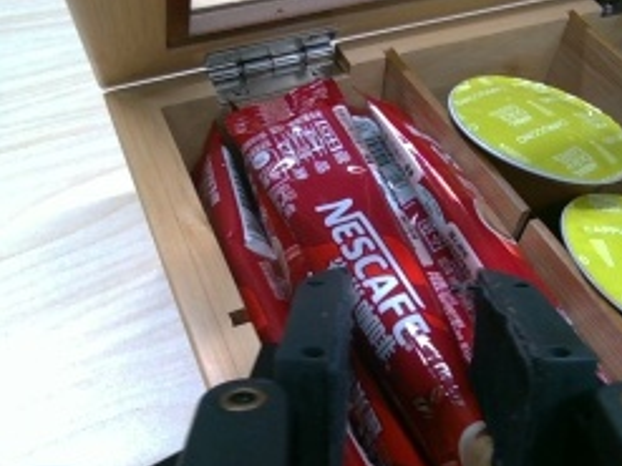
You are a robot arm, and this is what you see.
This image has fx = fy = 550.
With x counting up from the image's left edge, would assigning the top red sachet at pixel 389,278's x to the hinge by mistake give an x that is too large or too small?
Too large.
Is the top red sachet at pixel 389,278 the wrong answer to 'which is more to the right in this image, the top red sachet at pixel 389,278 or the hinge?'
No.
